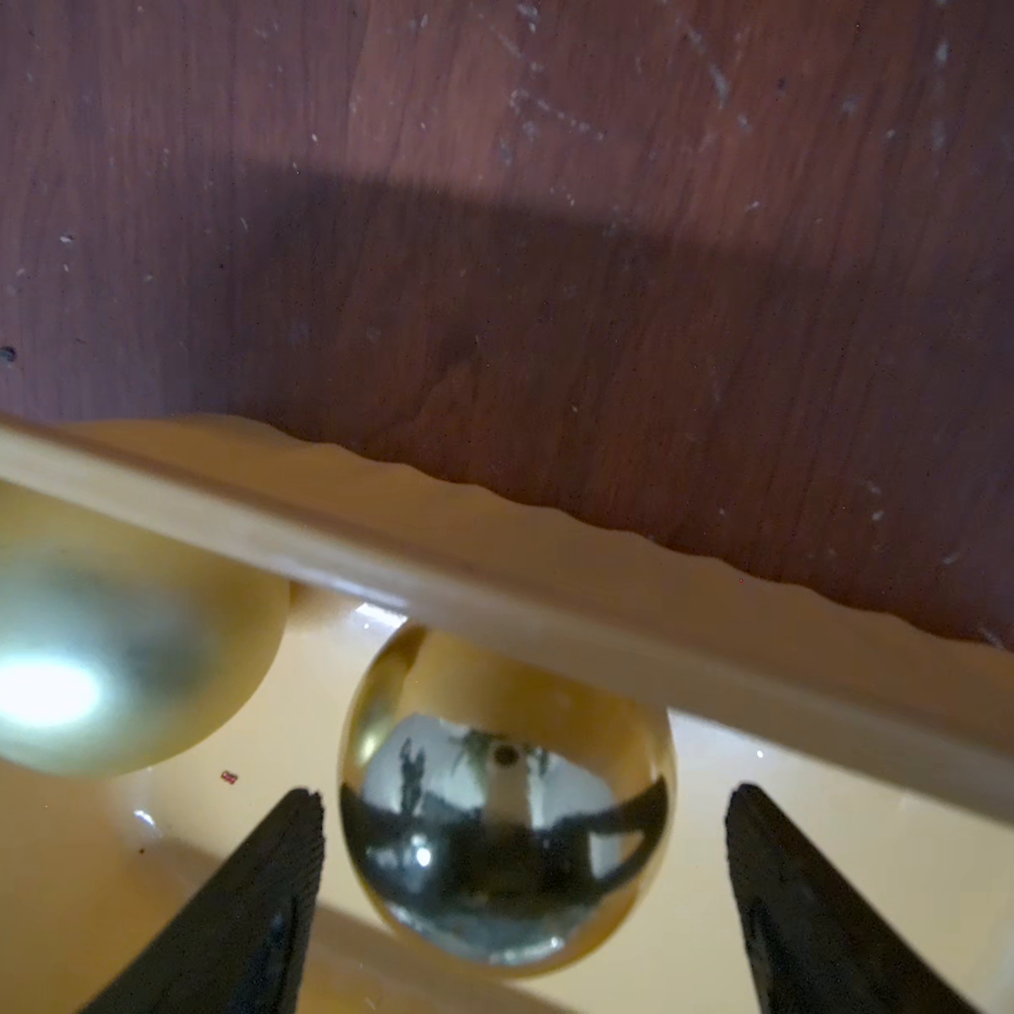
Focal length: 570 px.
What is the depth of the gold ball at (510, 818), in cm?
8.6
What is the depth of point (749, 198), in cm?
9.5
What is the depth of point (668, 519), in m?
0.112
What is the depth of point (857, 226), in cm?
9.3
